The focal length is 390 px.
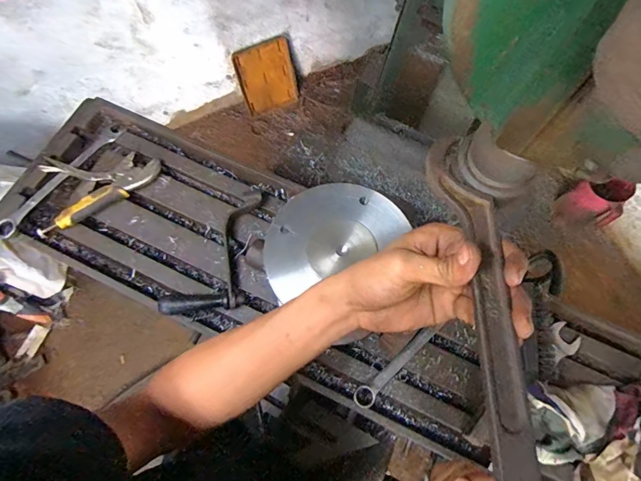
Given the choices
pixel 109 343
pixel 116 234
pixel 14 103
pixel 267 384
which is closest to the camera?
pixel 267 384

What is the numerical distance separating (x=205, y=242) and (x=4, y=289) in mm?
1219

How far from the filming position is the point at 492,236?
0.874 feet

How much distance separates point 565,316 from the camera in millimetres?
559

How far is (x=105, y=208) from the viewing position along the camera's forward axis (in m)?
0.608

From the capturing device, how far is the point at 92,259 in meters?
0.605

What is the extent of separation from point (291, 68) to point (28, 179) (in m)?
1.293

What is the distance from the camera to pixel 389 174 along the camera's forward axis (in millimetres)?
816

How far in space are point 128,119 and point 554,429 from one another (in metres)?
0.794

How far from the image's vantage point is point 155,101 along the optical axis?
1.558m

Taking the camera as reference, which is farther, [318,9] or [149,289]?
[318,9]

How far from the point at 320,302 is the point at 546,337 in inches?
14.63

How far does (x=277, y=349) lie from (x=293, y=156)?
2.187ft

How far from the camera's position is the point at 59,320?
1.508 m

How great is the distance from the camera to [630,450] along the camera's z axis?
1.595 ft

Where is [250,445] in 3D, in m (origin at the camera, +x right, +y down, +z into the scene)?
(-0.115, 0.336, 0.647)

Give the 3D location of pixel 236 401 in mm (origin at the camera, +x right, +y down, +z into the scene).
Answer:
(-76, 146, 357)

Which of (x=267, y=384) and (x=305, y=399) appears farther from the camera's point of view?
(x=305, y=399)

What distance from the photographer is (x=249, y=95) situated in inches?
67.40

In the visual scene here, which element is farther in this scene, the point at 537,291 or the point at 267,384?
the point at 537,291

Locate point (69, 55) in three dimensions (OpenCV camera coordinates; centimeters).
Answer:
(-78.6, -57.9, 123.3)

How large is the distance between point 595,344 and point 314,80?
160.4 centimetres

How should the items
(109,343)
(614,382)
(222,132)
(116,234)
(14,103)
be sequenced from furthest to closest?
(222,132) > (109,343) > (14,103) > (116,234) > (614,382)
